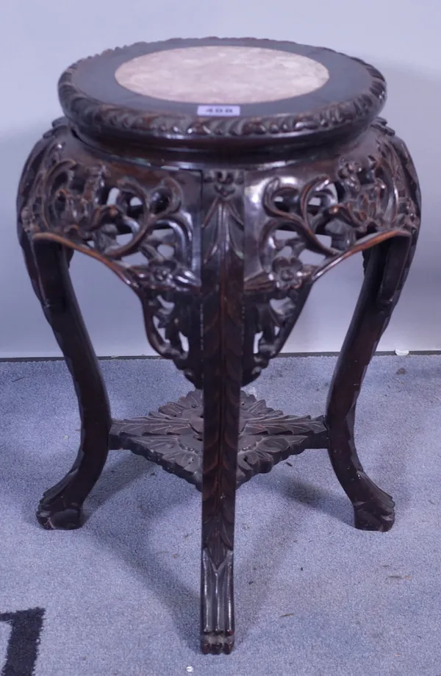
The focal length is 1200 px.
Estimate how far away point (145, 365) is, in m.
1.57
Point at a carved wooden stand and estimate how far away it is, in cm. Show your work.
Location: (220, 282)
Edges: (212, 40), (216, 649)
Size in the image = √((216 − 212)² + (649 − 40)²) = 609 px
Real size ≈ 51.0 cm
Depth = focal length × real size ÷ size in the image = 1200 × 51.0 ÷ 609 = 100.5 cm
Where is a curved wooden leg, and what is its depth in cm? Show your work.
Location: (219, 413)
Edges: (215, 185), (215, 652)
Size in the image = 652 − 185 = 467 px
Real size ≈ 40.2 cm
Depth = focal length × real size ÷ size in the image = 1200 × 40.2 ÷ 467 = 103.3 cm
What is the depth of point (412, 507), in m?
1.30
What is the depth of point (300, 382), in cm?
152.6
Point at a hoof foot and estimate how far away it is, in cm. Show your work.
Location: (59, 518)
Edges: (37, 516), (82, 520)
Size in the image = √((82 − 37)² + (520 − 516)²) = 45 px
Real size ≈ 4.8 cm
Depth = focal length × real size ÷ size in the image = 1200 × 4.8 ÷ 45 = 128.0 cm
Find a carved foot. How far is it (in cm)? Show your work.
Location: (217, 605)
Edges: (217, 654), (223, 552)
Size in the image = √((223 − 217)² + (654 − 552)²) = 102 px
Real size ≈ 9.5 cm
Depth = focal length × real size ÷ size in the image = 1200 × 9.5 ÷ 102 = 111.8 cm
